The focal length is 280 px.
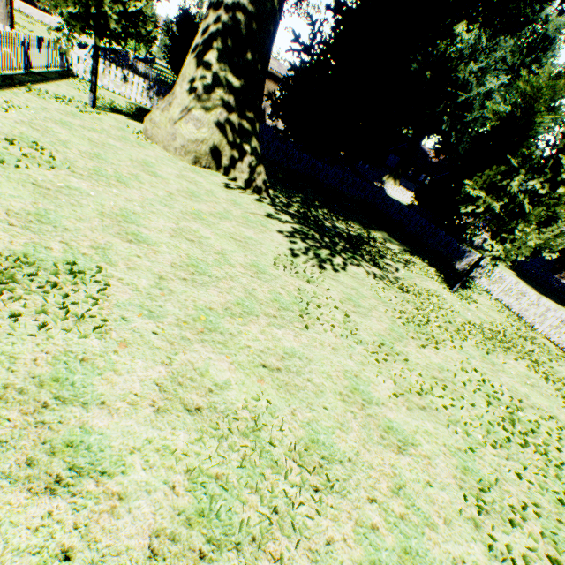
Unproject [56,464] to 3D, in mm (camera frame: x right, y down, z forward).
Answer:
(-1893, 1524, 2361)

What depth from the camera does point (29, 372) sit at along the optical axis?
2.83m

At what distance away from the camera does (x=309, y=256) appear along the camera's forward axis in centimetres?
866

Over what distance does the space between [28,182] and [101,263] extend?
108 inches

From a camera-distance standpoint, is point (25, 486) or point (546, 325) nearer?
point (25, 486)

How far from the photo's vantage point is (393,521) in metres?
3.17

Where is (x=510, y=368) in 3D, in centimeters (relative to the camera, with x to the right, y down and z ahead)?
(660, 249, 816)

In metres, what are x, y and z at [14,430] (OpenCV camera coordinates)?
(-2.30, 1.27, 2.43)

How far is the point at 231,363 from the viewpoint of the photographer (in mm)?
4004

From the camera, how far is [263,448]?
3219 millimetres

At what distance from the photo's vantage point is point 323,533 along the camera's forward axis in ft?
9.14

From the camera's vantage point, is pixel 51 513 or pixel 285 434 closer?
pixel 51 513

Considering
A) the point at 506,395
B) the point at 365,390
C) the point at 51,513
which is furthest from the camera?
the point at 506,395

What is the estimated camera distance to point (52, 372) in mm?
2924

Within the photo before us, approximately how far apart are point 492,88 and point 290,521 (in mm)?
54620

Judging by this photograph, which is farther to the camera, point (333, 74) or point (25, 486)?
point (333, 74)

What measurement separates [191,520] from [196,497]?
165mm

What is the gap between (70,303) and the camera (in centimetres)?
367

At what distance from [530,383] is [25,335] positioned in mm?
11087

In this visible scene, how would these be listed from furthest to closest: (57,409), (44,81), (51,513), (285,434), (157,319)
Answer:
(44,81) → (157,319) → (285,434) → (57,409) → (51,513)

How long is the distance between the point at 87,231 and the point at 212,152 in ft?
23.7

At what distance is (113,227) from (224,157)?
7.14 m

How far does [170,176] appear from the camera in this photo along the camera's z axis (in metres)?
9.00
